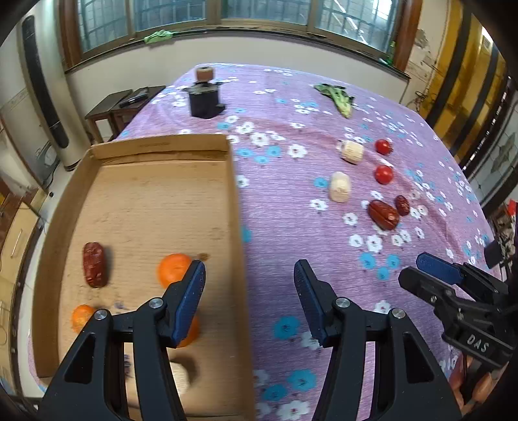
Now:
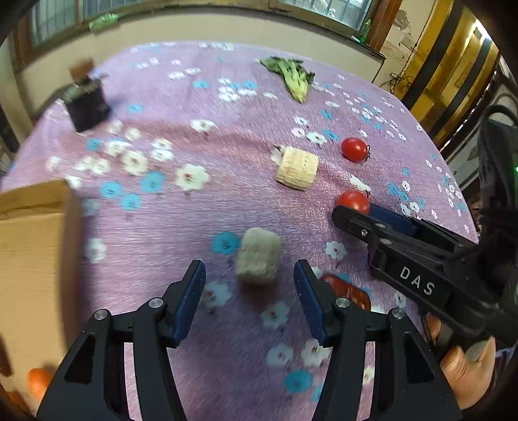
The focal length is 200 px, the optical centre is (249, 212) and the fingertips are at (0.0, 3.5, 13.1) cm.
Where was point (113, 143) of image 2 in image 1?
[241, 127]
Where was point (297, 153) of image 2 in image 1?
[352, 142]
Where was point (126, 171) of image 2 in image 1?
[253, 144]
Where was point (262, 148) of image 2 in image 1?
[331, 141]
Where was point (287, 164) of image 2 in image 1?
[348, 147]
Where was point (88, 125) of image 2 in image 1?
[206, 115]
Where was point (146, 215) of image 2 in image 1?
[273, 166]
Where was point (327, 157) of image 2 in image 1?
[367, 150]
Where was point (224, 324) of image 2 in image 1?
[326, 219]
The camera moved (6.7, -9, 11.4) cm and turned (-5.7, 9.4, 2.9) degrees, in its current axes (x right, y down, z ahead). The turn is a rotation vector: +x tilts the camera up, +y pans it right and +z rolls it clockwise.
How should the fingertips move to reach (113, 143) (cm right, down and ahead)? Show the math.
In image 1: (241, 127)
Lens distortion: too large to triangulate
Depth by eye: about 15.7 cm
Right of the camera: about -13.5 cm
Down from the camera: about -6.9 cm
From the fingertips = (right, down, depth) - fingertips = (-13.5, -6.9, 15.7) - (0.0, 3.5, 13.1) = (-13.5, -10.4, 2.6) cm
Would the fingertips close on that exact spot? no
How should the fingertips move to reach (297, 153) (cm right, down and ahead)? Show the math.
In image 1: (352, 142)
Lens distortion: too large to triangulate
Depth by eye: about 15.7 cm
Right of the camera: about 4.0 cm
Down from the camera: about -4.9 cm
From the fingertips = (right, down, depth) - fingertips = (4.0, -4.9, 15.7) - (0.0, 3.5, 13.1) = (4.0, -8.4, 2.6) cm
Would the fingertips close on that exact spot? no
